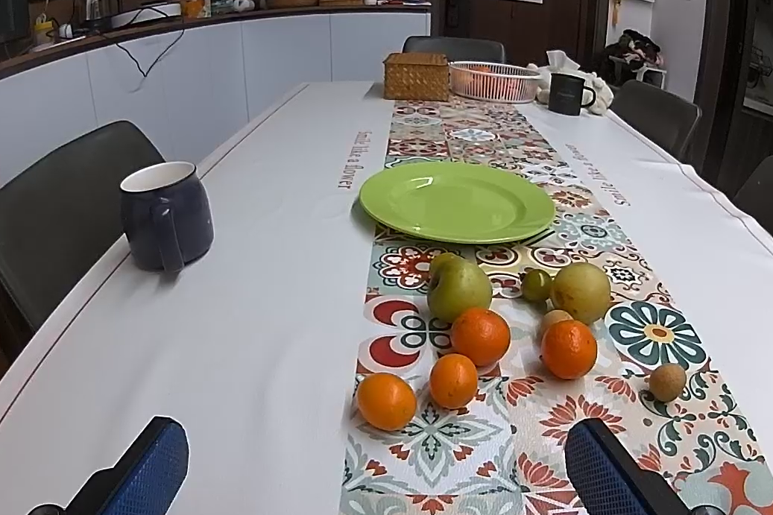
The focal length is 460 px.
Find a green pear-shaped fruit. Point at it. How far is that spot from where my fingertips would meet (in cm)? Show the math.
Where the fingertips would meet: at (375, 410), depth ≈ 13.1 cm
Green pear-shaped fruit: at (458, 280), depth ≈ 31.7 cm
Ahead = object depth - fingertip depth = 31.7 - 13.1 = 18.6 cm
Right of the fingertips ≈ 5.7 cm
Down from the fingertips ≈ -4.2 cm
Distance = √(ahead² + right² + down²) = √(18.6² + 5.7² + (-4.2)²) = 19.9 cm
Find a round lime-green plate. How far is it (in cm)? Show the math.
Position in the image: (425, 200)
Edges: (359, 193), (554, 212)
Size in pixels = √((554 - 359)² + (212 - 193)²) = 196 px
Actual size ≈ 21.6 cm
Distance = focal length × actual size / size in pixels = 460 × 21.6 / 196 = 50.7 cm
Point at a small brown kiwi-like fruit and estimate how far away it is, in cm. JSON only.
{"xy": [669, 378], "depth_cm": 26.0}
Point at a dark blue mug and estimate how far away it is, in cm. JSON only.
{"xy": [164, 200], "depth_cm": 36.9}
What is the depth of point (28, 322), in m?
0.356
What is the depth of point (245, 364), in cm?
31.0
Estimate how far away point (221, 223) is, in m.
0.491
